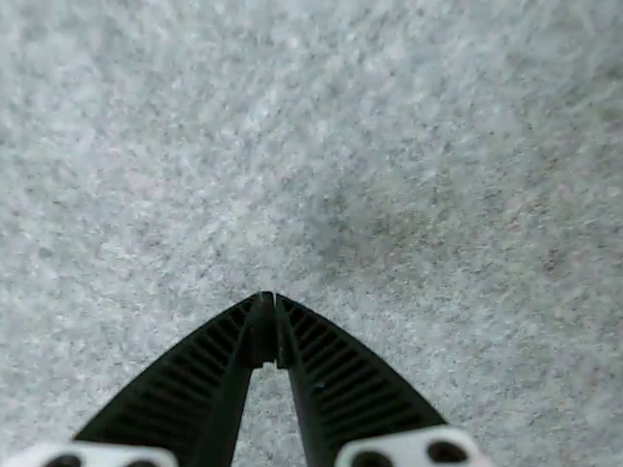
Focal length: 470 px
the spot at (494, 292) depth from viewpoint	15.5 cm
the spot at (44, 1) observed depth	10.9 cm
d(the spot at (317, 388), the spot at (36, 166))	9.8 cm
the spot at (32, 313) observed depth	15.4 cm
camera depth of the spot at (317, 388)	9.4 cm
